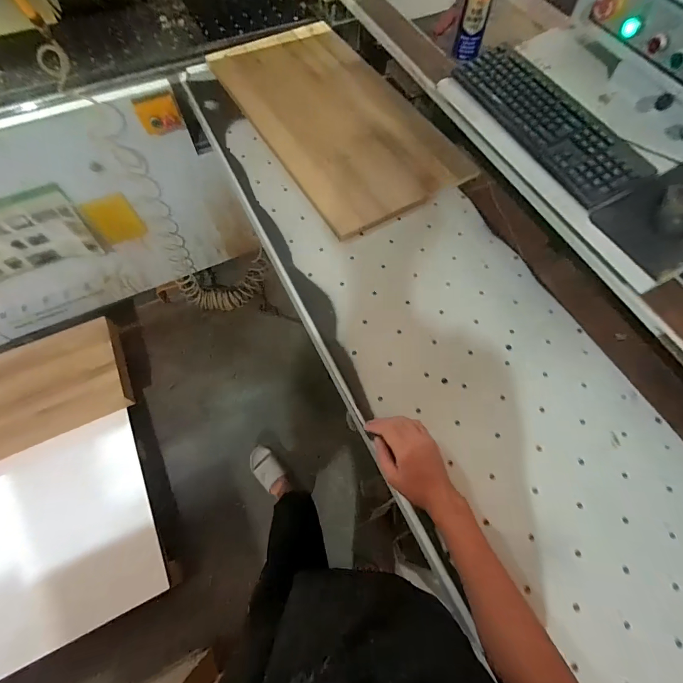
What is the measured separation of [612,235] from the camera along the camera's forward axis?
0.59 m

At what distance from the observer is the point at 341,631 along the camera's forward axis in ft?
1.44

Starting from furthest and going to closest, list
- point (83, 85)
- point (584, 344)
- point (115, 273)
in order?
point (115, 273), point (83, 85), point (584, 344)

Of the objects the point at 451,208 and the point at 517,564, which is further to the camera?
the point at 451,208

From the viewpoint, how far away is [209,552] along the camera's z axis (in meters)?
1.50

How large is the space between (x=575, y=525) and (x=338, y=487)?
102.9cm

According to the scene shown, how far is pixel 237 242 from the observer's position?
1.68m

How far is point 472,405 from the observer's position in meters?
0.64

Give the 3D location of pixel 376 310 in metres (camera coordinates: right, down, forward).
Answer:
(0.070, -0.063, 0.709)

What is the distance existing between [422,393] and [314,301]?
11.13 inches

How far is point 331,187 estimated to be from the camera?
82.8 centimetres

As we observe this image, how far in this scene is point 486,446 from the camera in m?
0.61

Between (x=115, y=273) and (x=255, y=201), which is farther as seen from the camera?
(x=115, y=273)

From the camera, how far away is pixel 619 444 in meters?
0.61

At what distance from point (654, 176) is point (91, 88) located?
1373 millimetres

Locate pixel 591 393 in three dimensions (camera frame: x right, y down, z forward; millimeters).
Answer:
(457, 95, 642)

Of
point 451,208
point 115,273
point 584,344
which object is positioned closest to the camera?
point 584,344

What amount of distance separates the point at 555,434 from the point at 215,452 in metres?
1.39

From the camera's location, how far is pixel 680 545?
54.7 cm

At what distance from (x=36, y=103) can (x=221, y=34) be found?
58.5 cm

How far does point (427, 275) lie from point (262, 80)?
73.0 centimetres

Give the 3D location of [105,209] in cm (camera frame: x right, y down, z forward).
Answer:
(-83.4, -46.7, 124.1)

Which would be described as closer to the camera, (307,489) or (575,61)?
(575,61)
